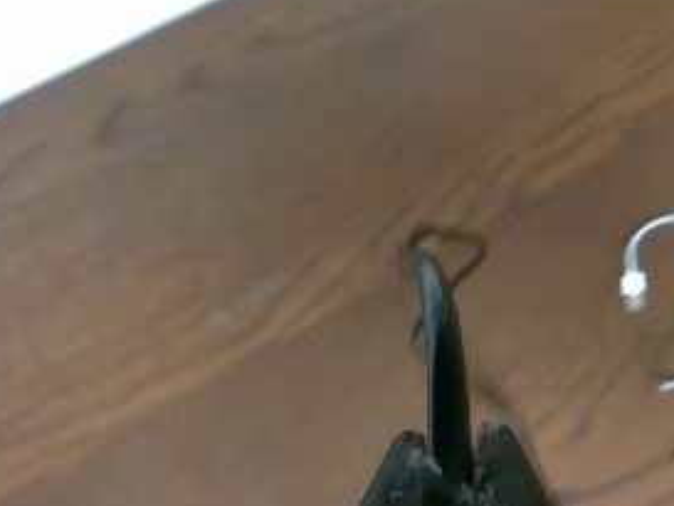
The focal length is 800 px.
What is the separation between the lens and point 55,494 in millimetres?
612

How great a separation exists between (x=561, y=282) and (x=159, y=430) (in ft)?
1.06

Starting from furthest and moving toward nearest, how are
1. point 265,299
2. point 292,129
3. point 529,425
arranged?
point 292,129 > point 265,299 > point 529,425

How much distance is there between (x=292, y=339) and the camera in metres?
0.63

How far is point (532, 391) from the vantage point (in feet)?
1.90

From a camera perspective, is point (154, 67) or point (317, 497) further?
point (154, 67)

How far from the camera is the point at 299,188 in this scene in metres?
0.69

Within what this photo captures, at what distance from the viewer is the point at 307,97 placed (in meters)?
0.73

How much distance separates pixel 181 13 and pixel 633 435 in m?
0.57

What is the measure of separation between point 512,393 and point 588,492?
8.6cm

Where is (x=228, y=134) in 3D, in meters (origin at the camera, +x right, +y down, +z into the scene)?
(-0.094, -0.106, 0.728)

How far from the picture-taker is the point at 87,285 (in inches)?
26.99

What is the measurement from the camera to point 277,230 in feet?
2.22

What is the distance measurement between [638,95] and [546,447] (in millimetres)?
320

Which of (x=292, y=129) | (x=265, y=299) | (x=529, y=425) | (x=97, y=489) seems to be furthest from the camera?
(x=292, y=129)

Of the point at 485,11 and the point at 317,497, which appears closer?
the point at 317,497

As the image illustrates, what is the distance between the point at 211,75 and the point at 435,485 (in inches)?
28.31

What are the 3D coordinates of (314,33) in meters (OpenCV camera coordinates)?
(-0.019, -0.210, 0.764)

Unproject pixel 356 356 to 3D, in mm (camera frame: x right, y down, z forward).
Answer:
(17, 78, 615)

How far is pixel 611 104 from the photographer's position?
671mm

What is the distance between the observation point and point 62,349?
663mm

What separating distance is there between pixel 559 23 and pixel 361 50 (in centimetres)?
18.7
